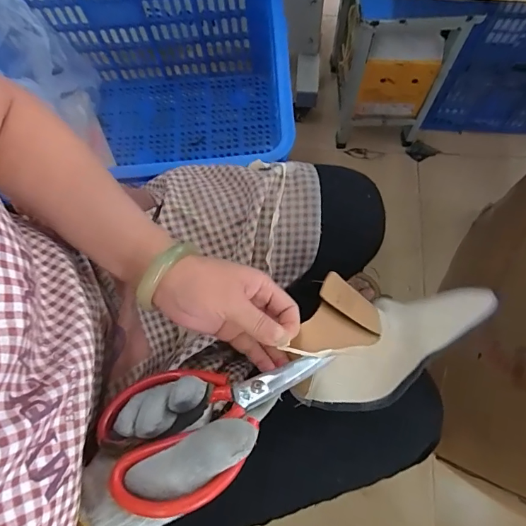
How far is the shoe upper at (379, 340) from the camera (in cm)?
38.5
